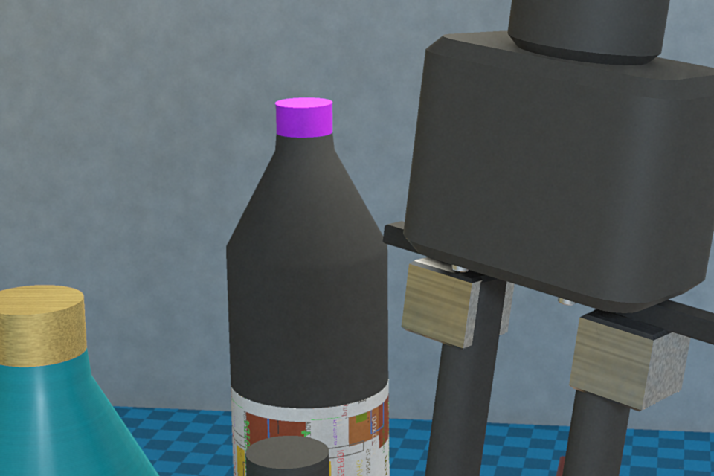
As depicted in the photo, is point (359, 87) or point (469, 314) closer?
point (469, 314)

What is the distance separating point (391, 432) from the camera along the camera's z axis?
3399 mm

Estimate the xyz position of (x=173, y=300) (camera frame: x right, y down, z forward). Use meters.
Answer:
(-0.439, 0.150, 3.489)

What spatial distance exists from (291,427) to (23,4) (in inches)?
108.66

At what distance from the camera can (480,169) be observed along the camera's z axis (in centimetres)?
38.6

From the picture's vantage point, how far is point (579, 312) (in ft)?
10.994

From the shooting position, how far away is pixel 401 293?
3.402m

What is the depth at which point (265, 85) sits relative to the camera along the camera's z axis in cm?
332.3

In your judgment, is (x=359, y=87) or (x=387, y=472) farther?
(x=359, y=87)

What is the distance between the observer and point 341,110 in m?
3.312

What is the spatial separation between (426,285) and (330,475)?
1.250ft

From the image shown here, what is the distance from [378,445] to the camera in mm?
800

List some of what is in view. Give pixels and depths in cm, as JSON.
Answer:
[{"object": "bottle", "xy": [309, 304], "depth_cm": 75.7}]

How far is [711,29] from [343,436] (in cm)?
255.3

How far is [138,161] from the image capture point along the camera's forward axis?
341.4 centimetres

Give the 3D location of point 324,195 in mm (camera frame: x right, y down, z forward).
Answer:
(-17, -22, 762)

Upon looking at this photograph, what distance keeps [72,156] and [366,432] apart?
2.746 m
